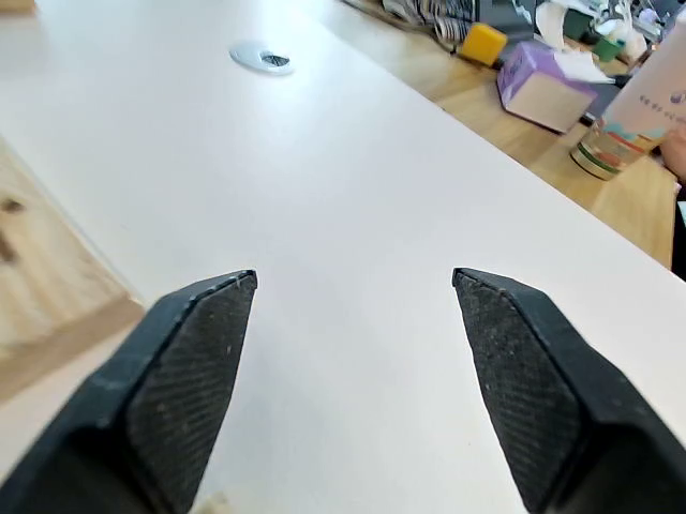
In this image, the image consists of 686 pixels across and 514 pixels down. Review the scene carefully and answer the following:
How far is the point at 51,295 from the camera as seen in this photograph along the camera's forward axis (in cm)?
12.1

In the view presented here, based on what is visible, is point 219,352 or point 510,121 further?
point 510,121

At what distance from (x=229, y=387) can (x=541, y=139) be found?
507 mm

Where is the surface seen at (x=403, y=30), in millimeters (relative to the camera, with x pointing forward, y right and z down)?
(551, 91, -401)

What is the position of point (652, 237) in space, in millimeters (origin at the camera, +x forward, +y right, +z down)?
(362, 339, -34)

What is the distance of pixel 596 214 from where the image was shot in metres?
0.36

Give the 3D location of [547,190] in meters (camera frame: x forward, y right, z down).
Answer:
(0.333, 0.202, -0.079)

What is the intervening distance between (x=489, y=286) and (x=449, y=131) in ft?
1.06

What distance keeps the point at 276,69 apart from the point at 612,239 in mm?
366

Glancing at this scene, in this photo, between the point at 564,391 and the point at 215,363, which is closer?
the point at 564,391

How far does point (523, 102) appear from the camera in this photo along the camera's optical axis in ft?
1.37

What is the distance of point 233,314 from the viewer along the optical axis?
0.09 metres

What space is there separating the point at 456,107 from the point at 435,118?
3.91 inches

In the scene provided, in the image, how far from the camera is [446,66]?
511 millimetres

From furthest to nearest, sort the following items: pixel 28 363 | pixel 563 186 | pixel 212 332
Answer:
pixel 563 186, pixel 28 363, pixel 212 332

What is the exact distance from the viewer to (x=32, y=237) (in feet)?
0.43

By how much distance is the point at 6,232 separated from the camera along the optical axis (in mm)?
128

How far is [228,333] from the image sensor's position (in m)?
0.09

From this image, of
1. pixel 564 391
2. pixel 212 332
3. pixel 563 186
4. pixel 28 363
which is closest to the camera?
pixel 564 391

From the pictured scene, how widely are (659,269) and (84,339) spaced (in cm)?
43.9

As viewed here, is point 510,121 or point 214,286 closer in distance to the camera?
point 214,286

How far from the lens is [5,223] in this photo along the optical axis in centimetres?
13.0

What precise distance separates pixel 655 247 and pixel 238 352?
1.465ft
